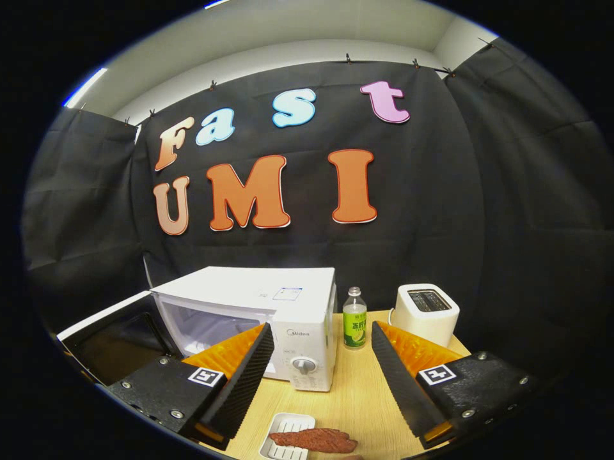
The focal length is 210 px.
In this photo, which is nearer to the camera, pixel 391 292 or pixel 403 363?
pixel 403 363

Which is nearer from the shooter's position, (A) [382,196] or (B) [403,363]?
(B) [403,363]

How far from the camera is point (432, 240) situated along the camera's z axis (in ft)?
2.147

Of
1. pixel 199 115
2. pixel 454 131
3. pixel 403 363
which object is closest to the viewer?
pixel 403 363

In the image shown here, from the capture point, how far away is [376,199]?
68.9 centimetres

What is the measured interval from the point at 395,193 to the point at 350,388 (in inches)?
27.19

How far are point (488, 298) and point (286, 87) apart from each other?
4.459 ft

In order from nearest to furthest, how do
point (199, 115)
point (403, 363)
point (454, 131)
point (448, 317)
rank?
point (403, 363) < point (448, 317) < point (454, 131) < point (199, 115)

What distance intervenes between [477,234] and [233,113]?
1.215 m

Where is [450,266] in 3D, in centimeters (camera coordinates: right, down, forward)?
(55.5, 15.8, 64.1)

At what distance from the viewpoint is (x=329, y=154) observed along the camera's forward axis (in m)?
0.707

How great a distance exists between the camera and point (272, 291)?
380 mm

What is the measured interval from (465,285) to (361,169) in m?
0.686

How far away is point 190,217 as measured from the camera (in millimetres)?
806

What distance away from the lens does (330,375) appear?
0.305 m

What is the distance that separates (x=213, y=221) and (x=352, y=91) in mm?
870

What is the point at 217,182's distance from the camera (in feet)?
2.567

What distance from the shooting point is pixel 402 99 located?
0.642 m

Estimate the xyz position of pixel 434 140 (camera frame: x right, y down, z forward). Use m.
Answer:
(0.503, -0.417, 0.630)

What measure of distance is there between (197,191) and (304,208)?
491mm

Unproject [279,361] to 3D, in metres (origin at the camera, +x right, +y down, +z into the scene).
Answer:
(-0.058, 0.284, 0.314)

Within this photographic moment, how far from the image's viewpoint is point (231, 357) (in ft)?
0.296
